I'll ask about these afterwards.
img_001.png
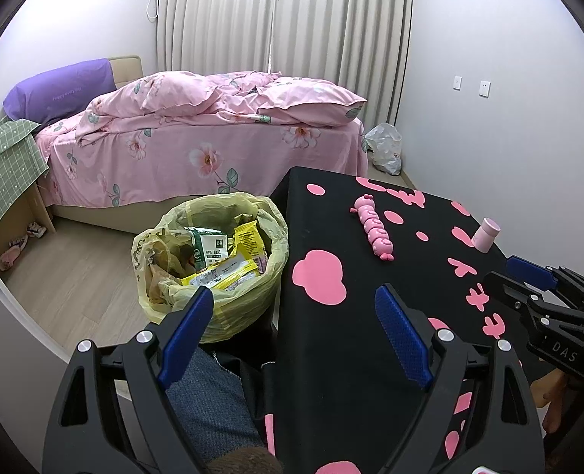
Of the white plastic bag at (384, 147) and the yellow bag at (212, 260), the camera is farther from the white plastic bag.
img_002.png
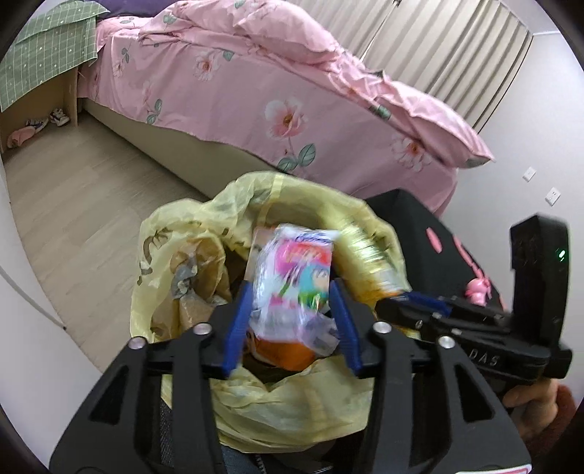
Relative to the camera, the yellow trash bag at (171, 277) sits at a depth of 12.4 centimeters.
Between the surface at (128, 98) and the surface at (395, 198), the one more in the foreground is the surface at (395, 198).
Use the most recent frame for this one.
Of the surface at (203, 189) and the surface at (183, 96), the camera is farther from the surface at (203, 189).
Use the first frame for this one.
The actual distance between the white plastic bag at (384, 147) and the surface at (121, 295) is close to 203.9 centimeters.
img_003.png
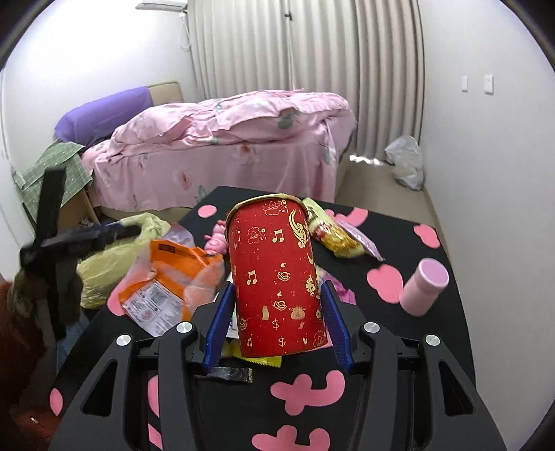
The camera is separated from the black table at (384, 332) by 7.1 centimeters.
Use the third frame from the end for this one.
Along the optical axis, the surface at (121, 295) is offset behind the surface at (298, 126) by 13.5 centimeters.
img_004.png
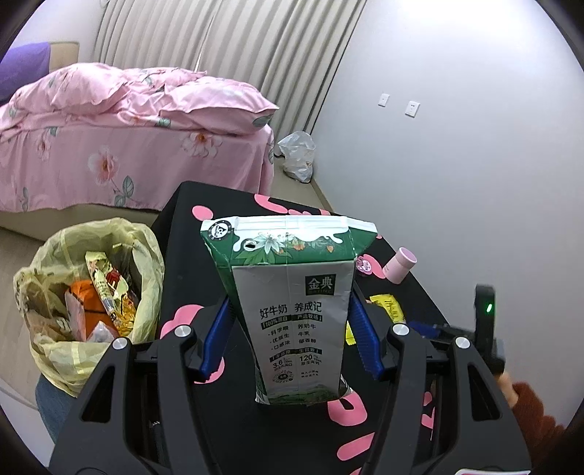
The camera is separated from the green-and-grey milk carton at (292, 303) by 9.8 centimeters.
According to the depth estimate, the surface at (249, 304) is 9.8 centimeters from the camera.
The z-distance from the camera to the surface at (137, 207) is 57.6 centimeters.
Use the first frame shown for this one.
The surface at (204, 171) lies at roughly 73.1 centimeters from the camera.
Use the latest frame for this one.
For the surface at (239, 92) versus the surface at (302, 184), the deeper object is the surface at (302, 184).
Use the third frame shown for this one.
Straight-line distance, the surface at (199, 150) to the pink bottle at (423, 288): 72.2 centimeters.
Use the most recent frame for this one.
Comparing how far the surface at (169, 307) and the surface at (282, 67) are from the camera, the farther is the surface at (282, 67).
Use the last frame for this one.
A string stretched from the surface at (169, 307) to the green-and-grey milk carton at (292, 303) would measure 17.7 centimeters.
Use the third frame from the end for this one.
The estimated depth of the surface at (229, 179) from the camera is 69.8 centimeters.
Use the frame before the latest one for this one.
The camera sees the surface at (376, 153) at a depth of 202.0 centimeters.
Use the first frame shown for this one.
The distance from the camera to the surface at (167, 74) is 54.5 centimeters.
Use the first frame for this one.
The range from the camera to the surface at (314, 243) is 33.1 centimeters.
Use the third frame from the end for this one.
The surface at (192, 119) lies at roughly 60.4 centimeters from the camera.
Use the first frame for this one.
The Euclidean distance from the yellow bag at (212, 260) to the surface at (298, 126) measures 46.3 centimeters.
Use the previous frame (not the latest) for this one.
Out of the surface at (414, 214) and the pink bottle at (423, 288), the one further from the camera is the surface at (414, 214).
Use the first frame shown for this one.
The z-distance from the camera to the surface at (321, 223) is 37.1 centimeters.
